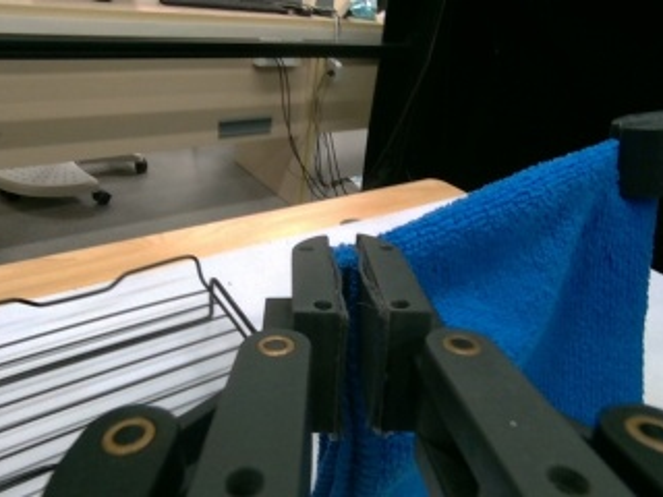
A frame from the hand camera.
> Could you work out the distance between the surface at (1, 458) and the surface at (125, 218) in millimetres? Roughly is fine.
1535mm.
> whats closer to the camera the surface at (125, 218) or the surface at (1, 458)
The surface at (1, 458).
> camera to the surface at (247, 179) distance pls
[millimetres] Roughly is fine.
2103mm.
